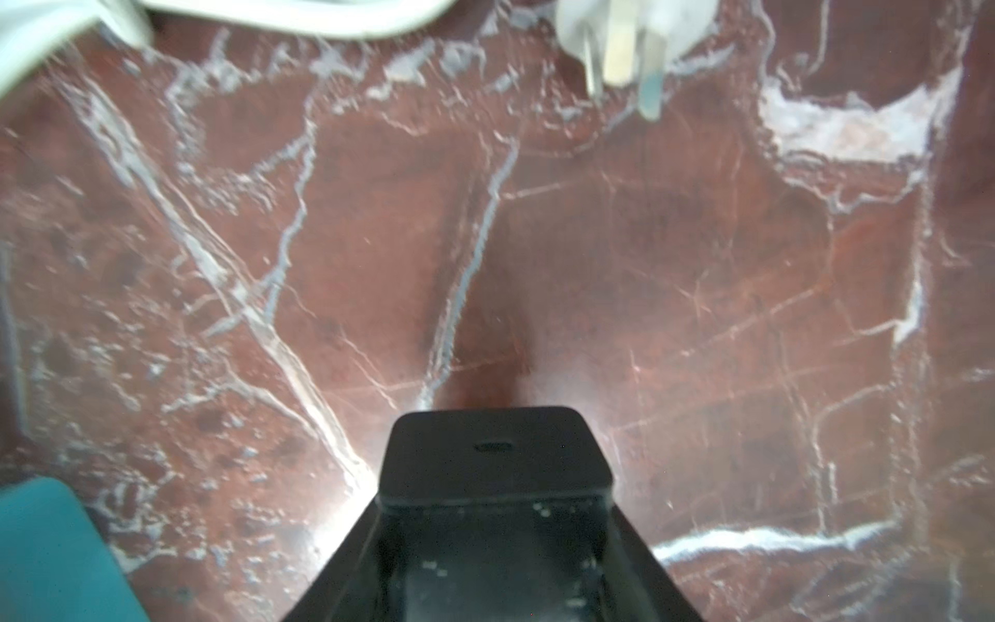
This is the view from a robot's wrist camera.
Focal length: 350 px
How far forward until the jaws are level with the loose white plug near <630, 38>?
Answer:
3.0cm
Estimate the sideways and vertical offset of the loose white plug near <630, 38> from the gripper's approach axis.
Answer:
Right 3.0cm, then up 10.3cm
